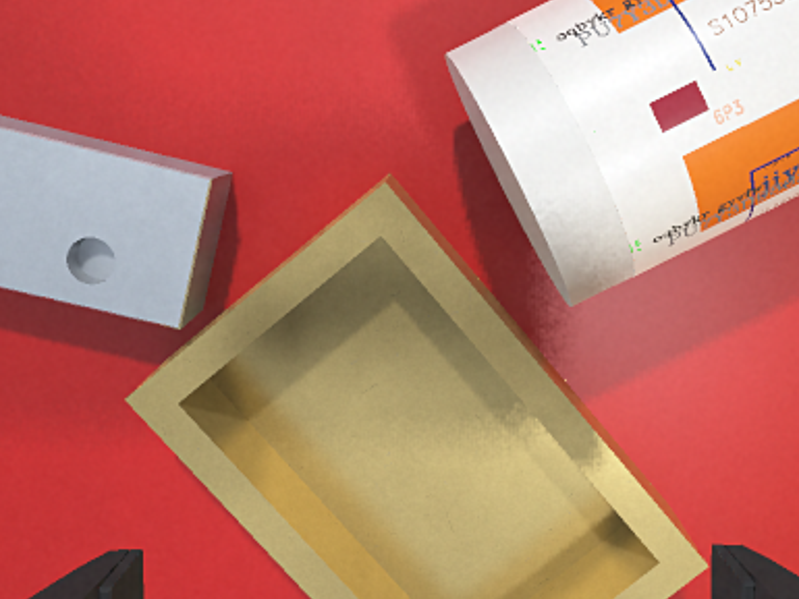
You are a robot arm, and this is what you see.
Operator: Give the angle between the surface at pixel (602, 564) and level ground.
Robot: Approx. 90 degrees
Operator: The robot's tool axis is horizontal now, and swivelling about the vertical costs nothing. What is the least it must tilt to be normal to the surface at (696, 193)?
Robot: Approx. 60 degrees
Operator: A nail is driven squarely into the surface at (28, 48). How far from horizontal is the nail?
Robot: Approx. 90 degrees
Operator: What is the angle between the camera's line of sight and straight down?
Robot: Approx. 12 degrees
